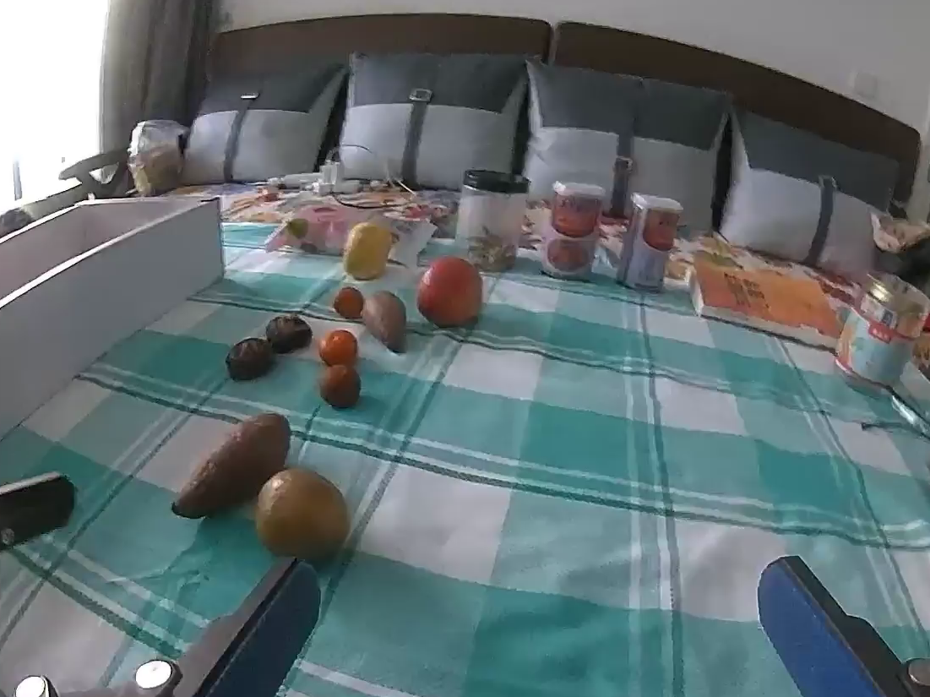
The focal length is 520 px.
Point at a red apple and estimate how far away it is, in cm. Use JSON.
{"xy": [450, 285], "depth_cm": 45.6}
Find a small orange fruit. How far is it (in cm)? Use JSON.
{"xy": [338, 350], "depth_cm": 39.4}
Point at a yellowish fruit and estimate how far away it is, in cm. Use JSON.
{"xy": [300, 509], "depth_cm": 22.5}
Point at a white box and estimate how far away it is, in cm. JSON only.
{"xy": [107, 265], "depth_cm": 34.3}
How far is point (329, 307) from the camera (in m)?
0.494
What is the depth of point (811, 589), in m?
0.088
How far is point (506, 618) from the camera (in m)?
0.239
